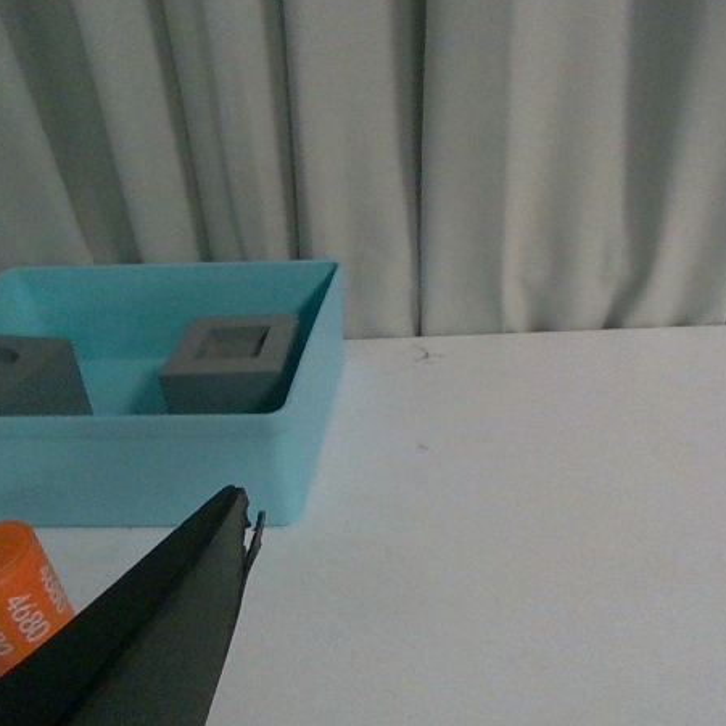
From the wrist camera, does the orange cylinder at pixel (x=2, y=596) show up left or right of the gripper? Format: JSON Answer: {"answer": "left"}
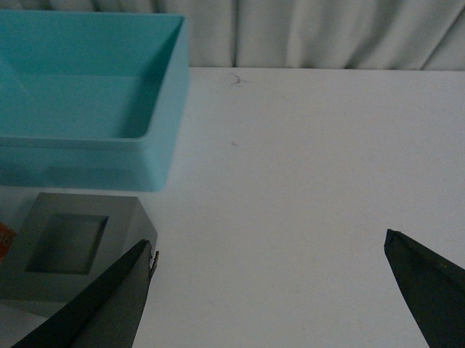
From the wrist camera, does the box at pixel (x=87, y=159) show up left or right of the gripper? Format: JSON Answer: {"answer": "left"}
